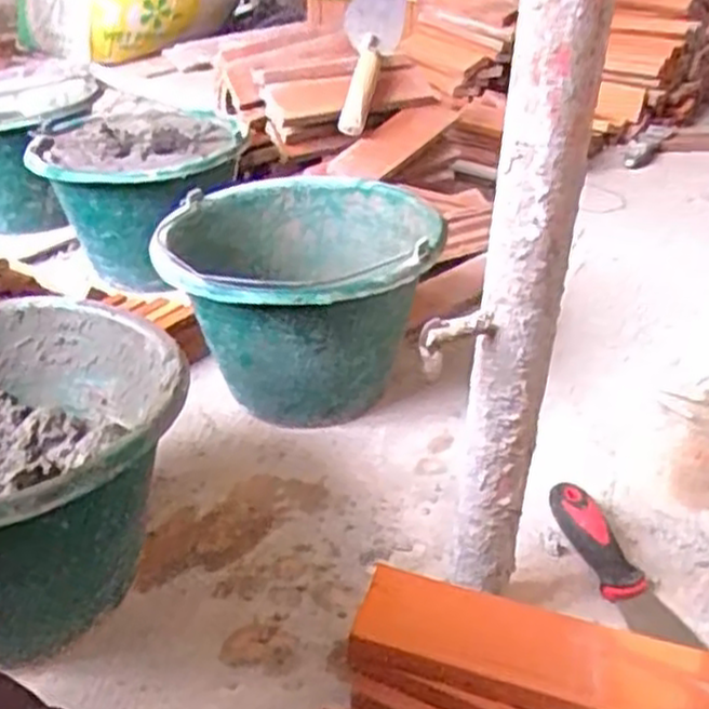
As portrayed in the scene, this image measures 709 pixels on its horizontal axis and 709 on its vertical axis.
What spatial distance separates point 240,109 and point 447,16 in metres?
0.684

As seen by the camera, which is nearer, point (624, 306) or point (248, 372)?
point (248, 372)

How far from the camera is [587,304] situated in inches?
38.93

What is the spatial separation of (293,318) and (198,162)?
0.348 m

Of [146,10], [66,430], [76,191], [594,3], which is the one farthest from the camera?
[146,10]

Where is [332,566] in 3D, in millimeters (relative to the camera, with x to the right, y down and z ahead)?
(-17, 163, 649)

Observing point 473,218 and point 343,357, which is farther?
point 473,218

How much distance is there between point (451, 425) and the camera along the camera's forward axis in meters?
0.799

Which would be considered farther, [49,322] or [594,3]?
[49,322]

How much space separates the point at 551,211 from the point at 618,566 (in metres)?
0.316

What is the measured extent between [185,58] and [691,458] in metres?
1.783

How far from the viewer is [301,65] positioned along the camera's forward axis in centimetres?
111.0

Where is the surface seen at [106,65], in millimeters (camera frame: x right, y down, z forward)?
(-613, -714, 2050)

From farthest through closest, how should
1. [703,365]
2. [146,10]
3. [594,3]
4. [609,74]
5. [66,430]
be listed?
1. [146,10]
2. [609,74]
3. [703,365]
4. [66,430]
5. [594,3]

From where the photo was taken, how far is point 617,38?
60.41 inches

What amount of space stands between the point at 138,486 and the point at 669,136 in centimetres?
123.9

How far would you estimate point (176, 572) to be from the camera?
0.655m

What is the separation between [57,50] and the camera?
217.9 cm

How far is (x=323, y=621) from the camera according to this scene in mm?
607

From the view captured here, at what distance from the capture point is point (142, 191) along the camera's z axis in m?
0.927

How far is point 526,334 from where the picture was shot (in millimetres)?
453

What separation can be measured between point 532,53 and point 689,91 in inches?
54.26

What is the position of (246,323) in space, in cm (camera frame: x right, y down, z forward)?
(-9.1, -2.6, 70.9)
